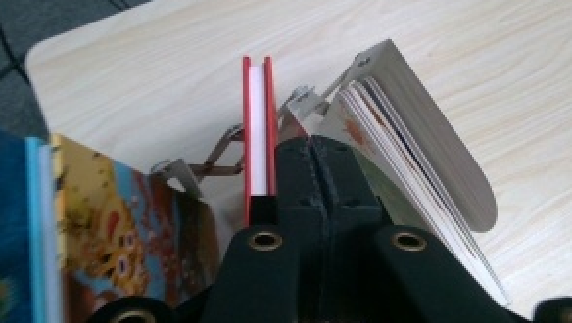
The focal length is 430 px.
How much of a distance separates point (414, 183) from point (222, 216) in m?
0.19

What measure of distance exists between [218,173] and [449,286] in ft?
0.91

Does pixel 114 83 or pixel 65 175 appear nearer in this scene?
pixel 65 175

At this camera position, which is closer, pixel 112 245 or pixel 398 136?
pixel 112 245

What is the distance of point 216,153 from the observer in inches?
11.32

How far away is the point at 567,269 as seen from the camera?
1.387 ft

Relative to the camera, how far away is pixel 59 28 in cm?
111.3

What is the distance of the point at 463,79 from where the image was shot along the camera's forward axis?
1.517 ft

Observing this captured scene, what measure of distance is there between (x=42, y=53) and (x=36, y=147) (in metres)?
0.34

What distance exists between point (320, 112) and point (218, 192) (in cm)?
12.7

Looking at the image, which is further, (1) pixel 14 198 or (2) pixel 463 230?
(2) pixel 463 230

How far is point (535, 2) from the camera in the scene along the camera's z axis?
19.53 inches

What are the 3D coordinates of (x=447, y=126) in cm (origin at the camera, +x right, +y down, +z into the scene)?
(9.8, -2.2, 26.1)

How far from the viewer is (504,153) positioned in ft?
1.46

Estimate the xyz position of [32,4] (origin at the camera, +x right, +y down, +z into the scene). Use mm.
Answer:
(-697, -430, 1121)

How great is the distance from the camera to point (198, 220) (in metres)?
0.33

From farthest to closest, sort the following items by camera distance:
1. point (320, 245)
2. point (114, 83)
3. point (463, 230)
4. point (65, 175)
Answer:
point (114, 83)
point (463, 230)
point (65, 175)
point (320, 245)

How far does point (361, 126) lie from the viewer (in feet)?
1.00

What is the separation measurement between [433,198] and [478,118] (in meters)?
0.21

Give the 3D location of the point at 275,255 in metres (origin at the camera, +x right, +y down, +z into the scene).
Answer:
(-0.002, 0.015, 0.069)

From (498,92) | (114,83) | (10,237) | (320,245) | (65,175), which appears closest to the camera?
(320,245)

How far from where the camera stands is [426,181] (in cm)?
29.2

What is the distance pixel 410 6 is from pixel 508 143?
0.602 ft
